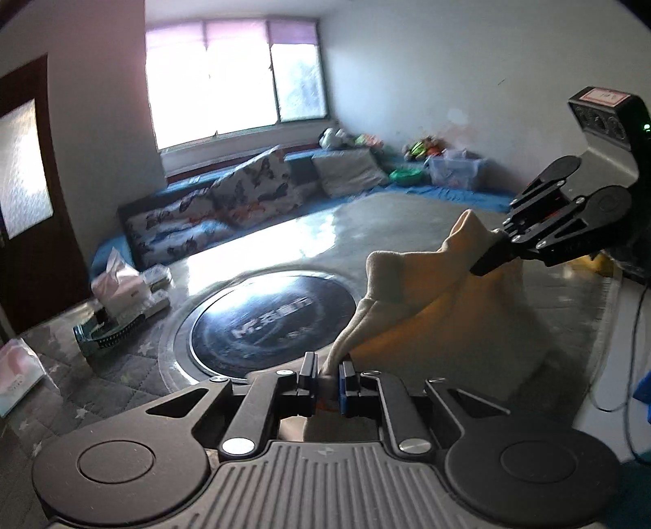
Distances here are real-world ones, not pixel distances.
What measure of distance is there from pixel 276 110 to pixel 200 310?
316.4cm

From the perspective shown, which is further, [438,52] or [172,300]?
[438,52]

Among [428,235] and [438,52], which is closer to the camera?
[428,235]

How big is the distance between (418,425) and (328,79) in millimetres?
3881

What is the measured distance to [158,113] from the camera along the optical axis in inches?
85.53

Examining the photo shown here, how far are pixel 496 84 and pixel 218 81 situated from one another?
256.2 cm

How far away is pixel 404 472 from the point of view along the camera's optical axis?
51 mm

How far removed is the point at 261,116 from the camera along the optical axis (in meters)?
2.819

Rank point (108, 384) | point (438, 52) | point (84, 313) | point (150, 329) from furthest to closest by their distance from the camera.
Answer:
point (438, 52), point (84, 313), point (150, 329), point (108, 384)

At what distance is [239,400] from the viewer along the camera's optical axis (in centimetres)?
8.9

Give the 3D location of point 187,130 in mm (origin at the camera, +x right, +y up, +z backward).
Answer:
(-1352, 1512, -2417)

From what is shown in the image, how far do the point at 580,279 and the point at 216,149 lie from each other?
2940mm

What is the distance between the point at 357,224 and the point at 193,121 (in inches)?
104.85

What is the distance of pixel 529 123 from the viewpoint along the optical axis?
5.176 ft

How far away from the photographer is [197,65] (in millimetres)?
2183

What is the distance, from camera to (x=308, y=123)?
304.7cm

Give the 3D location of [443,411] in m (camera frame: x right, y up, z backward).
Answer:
(0.033, -0.035, -0.076)

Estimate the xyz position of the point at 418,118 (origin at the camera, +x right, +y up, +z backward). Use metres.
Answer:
(0.839, 1.546, -2.376)

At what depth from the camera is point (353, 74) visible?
2682mm

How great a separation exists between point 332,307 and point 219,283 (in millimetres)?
219

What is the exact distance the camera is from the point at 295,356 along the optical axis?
0.321 metres

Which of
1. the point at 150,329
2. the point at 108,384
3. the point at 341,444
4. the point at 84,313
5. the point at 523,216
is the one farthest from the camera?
the point at 84,313

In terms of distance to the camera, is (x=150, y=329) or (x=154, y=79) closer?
(x=150, y=329)
